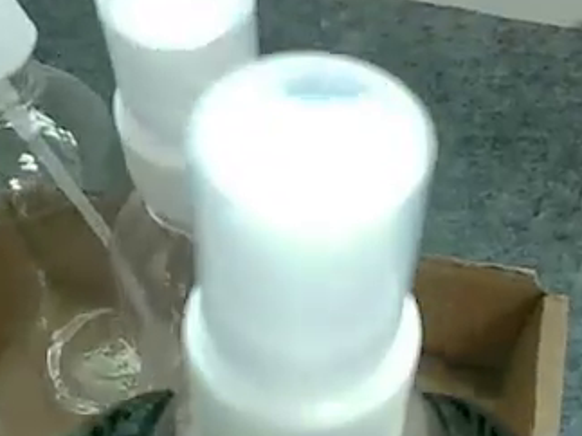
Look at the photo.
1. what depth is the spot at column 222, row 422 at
7.2 centimetres
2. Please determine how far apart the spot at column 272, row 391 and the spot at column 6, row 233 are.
12.1 centimetres
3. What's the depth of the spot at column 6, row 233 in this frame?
17.4 centimetres
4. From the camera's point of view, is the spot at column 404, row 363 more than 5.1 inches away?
no
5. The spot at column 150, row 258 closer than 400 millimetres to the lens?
yes
